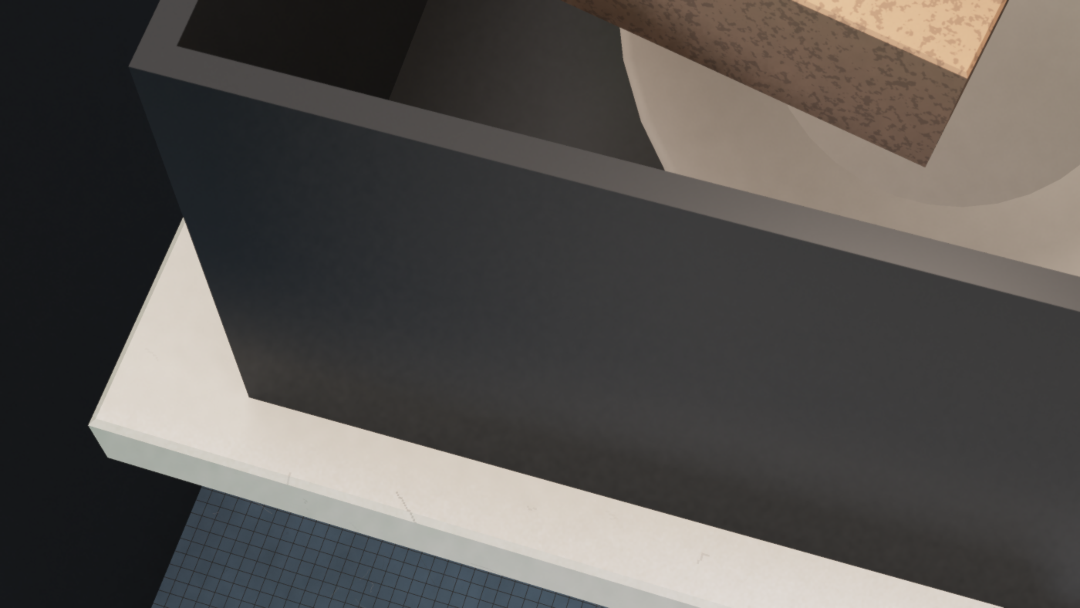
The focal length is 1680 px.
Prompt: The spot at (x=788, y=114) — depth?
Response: 46.6 centimetres

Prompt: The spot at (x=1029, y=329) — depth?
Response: 32.5 centimetres

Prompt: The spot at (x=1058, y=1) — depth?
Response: 47.1 centimetres

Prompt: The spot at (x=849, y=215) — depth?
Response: 46.1 centimetres

